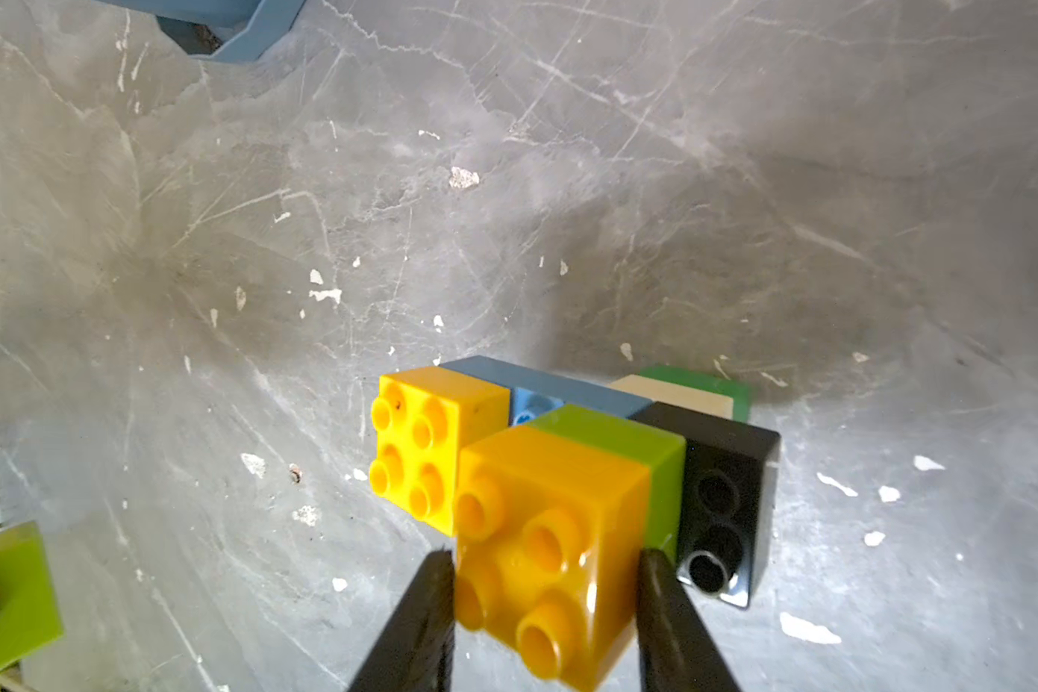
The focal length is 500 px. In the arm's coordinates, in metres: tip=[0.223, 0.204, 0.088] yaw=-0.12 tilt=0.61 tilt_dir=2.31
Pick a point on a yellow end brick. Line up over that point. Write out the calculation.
Yellow end brick: at (548, 524)
Going straight down, the gripper lands at: (542, 576)
Gap right in the picture ≈ 0.010 m
Gap up in the picture ≈ 0.020 m
Picture right, in the arm's axes = (cos(yaw), sin(yaw)) = (cos(-0.12), sin(-0.12)) = (0.993, -0.120)
Picture up, in the arm's axes = (-sin(yaw), cos(yaw)) = (0.120, 0.993)
Move = gap right × picture right + gap up × picture up = 0.010 × (0.993, -0.120) + 0.020 × (0.120, 0.993) = (0.012, 0.019) m
Goal = tip + move = (0.223, 0.204) + (0.012, 0.019) = (0.235, 0.223) m
Distance to move = √(0.012² + 0.019²) = 0.022 m
Lined up before moving (within 0.02 m)? 0.022 ≥ 0.02, so no
